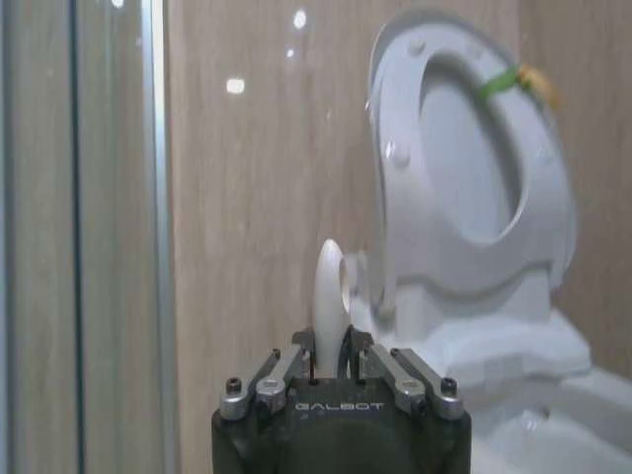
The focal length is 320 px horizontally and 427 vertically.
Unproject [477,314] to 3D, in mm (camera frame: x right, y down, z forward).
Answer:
(303, 109, 602)

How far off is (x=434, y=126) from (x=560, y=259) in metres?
0.310

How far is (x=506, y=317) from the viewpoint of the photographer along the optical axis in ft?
2.014

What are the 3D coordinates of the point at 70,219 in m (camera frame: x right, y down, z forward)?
(-0.565, -0.031, 0.730)

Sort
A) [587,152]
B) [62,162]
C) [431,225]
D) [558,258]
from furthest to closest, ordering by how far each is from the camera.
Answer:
[587,152] > [62,162] > [558,258] > [431,225]

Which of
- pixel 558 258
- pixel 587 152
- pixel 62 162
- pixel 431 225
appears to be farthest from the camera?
pixel 587 152

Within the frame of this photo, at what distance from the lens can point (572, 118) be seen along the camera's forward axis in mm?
883

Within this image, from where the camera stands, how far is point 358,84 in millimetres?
927

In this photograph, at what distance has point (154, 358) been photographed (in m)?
0.708

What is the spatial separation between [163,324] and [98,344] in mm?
158

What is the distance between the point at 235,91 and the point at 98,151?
1.122ft

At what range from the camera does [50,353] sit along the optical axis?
0.702m

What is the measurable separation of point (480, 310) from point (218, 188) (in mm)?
642

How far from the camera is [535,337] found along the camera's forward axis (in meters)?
0.592

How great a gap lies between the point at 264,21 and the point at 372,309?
0.660 m

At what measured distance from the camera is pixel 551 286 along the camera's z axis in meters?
0.626

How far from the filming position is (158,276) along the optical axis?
28.95 inches

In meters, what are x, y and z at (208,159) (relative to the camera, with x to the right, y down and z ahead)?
(-0.282, -0.153, 0.830)

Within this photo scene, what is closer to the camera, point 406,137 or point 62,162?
point 406,137

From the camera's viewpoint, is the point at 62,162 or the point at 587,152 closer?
the point at 62,162

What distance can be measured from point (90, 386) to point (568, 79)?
1.372m

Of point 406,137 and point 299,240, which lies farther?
point 299,240

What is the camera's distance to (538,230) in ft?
1.956
